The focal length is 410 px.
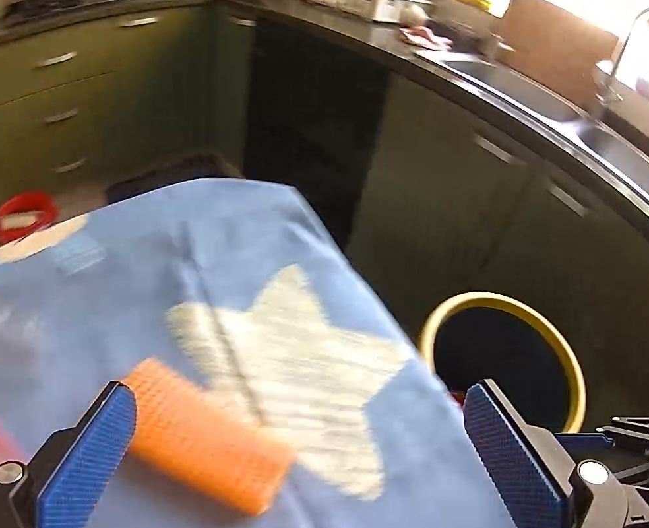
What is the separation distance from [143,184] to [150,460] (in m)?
1.549

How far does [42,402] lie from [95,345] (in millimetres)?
70

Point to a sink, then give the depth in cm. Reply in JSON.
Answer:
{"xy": [550, 99], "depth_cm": 94.5}

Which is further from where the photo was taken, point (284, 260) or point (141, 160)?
point (141, 160)

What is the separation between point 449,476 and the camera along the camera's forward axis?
0.284 meters

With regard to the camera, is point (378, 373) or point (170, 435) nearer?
point (170, 435)

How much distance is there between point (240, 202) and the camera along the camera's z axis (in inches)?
17.18

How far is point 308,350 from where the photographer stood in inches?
13.69

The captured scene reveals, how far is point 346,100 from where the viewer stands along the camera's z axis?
1.030 m

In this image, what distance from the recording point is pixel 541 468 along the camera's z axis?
2.83 inches

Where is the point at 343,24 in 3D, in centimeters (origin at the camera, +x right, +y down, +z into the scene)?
(6.6, -69.6, 103.4)

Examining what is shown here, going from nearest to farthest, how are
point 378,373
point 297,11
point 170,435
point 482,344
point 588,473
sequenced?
point 588,473, point 170,435, point 378,373, point 482,344, point 297,11

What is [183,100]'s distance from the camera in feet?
4.882

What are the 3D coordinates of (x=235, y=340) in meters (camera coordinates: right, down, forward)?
(-0.076, 0.065, 0.339)

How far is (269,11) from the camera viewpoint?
3.590 ft

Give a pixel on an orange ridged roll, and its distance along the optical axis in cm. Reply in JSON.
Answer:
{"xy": [207, 445], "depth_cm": 24.6}

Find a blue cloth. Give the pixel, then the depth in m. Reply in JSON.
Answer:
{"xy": [233, 264], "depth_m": 0.392}

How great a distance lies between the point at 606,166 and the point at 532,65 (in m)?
0.568

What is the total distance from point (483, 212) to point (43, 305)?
2.715 feet

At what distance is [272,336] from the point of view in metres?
0.350
